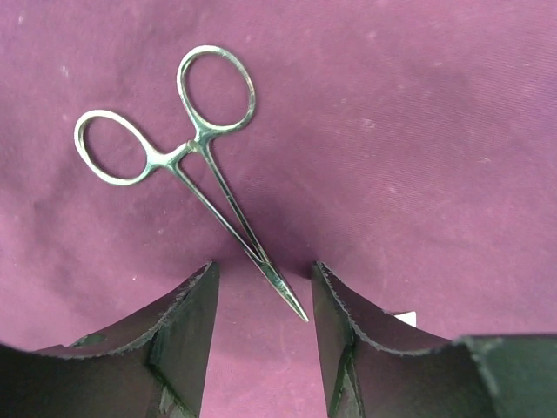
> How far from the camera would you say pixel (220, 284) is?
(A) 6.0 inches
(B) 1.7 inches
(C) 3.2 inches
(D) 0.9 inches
A
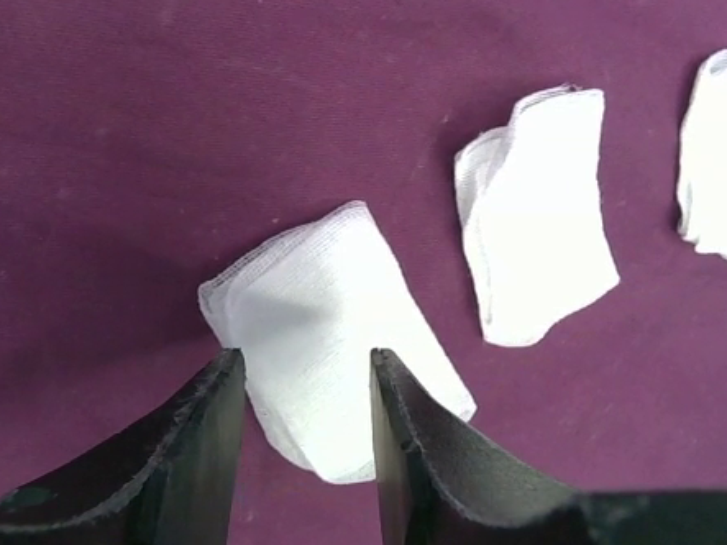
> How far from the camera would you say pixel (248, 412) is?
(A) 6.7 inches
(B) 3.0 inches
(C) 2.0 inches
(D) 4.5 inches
A
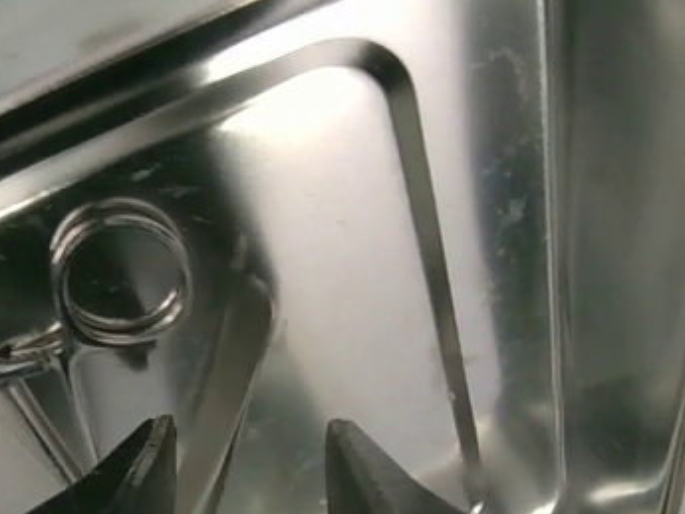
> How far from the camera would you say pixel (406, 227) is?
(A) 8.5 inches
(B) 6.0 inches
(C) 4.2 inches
B
